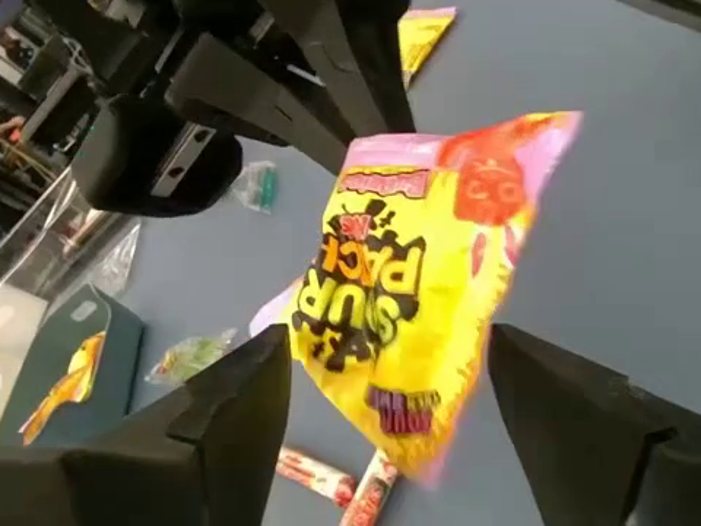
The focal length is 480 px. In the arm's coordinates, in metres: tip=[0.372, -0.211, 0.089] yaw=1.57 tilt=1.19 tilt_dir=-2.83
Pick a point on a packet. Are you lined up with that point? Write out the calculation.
Packet: at (424, 292)
Where the gripper would land if lowered straight down: (397, 350)
Gap right in the image ≈ 0.016 m
Gap up in the image ≈ 0.001 m
Image right, in the arm's axes = (cos(yaw), sin(yaw)) = (cos(1.57), sin(1.57)) = (0.001, 1.000)
Image up, in the arm's axes = (-sin(yaw), cos(yaw)) = (-1.000, 0.001)
Move = gap right × image right + gap up × image up = 0.016 × (0.001, 1.000) + 0.001 × (-1.000, 0.001) = (-0.001, 0.016) m
Goal = tip + move = (0.372, -0.211) + (-0.001, 0.016) = (0.371, -0.195) m
Distance to move = √((-0.001)² + 0.016²) = 0.016 m
Lined up (within 0.02 m)? 0.016 < 0.02, so yes
